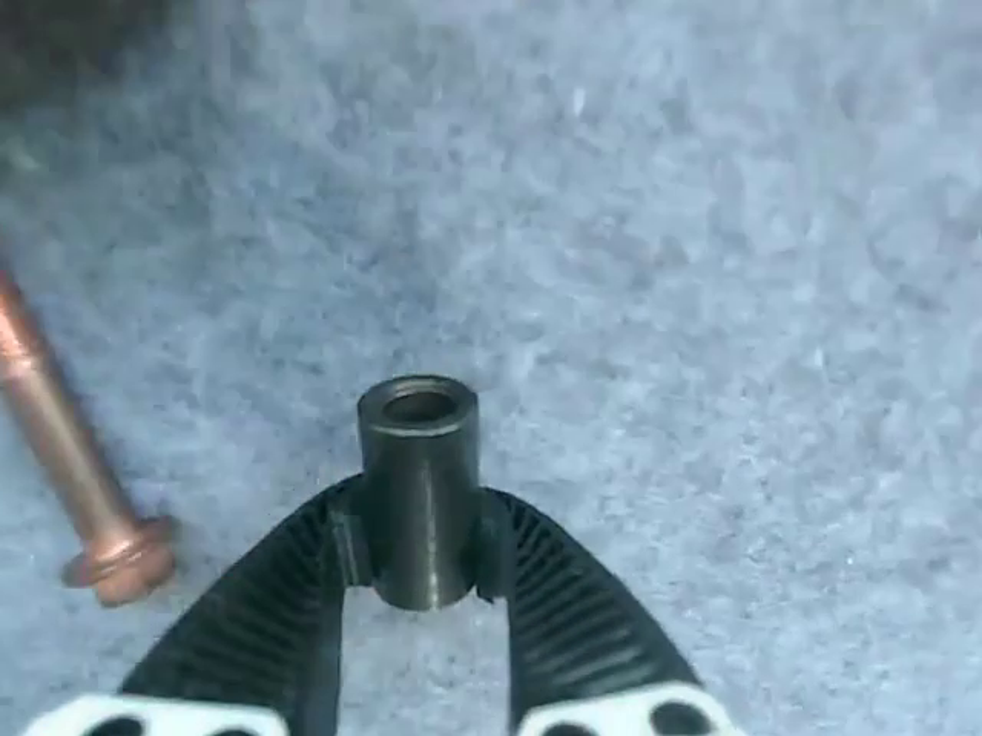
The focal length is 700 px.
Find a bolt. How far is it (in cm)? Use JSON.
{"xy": [63, 462], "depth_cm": 12.2}
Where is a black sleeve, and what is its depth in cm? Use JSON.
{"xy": [419, 491], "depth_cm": 10.2}
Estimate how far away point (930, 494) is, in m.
0.13
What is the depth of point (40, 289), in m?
0.12
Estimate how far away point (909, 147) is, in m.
0.11
